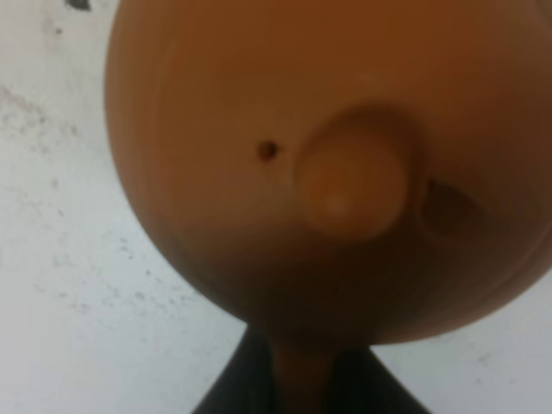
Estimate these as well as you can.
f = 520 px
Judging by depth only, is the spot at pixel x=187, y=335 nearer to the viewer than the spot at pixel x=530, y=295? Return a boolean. false
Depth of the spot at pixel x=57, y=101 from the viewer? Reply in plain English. Roughly 14.4 cm from the viewpoint.
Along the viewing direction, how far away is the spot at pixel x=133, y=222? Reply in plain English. About 15.4 cm.
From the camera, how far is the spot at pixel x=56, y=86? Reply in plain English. It's about 14.3 cm away.
